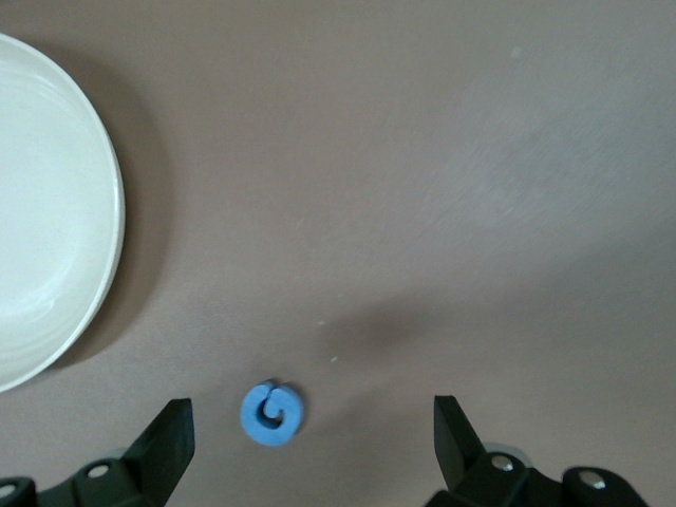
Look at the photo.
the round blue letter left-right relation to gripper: left
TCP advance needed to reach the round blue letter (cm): 4.8
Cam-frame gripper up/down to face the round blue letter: down
